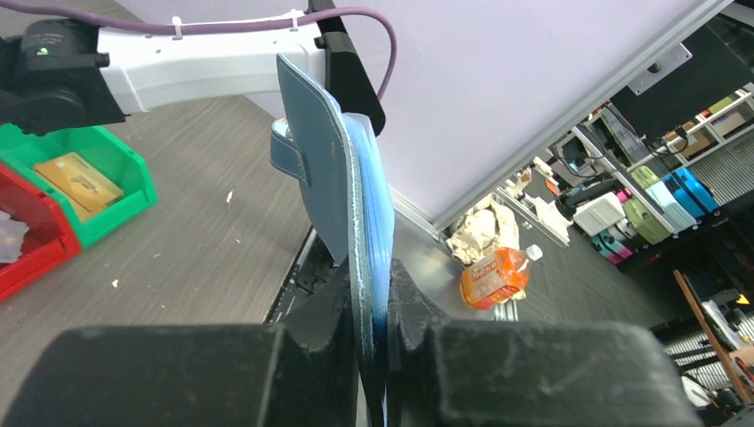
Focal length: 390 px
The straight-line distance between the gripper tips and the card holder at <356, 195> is 1.7 inches.
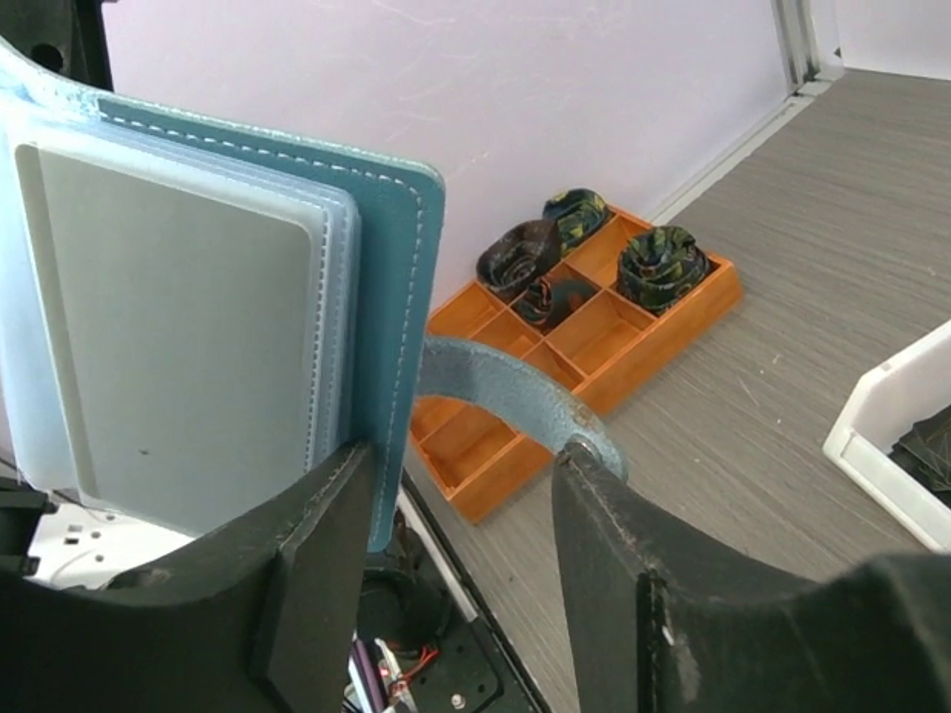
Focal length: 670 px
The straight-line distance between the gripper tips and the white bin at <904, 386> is 16.5 inches.
